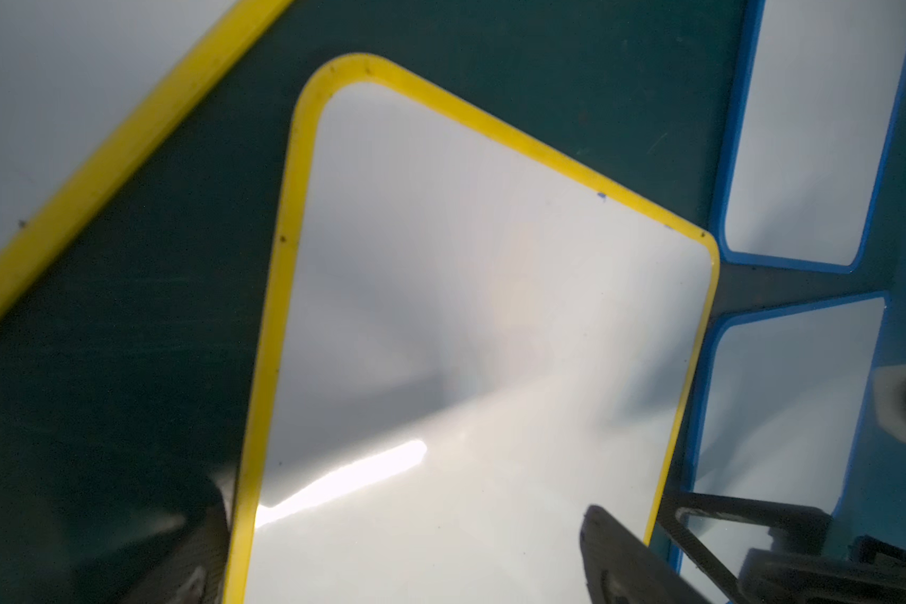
Q: gripper has to go left to reach the blue-edged whiteboard at (x=788, y=366)?
A) No
B) Yes
A: A
Q: Report the distance the blue-edged whiteboard at (x=788, y=366) lies ahead of the fingertips along the gripper's heading.
A) 13 centimetres
B) 59 centimetres
C) 28 centimetres
A: A
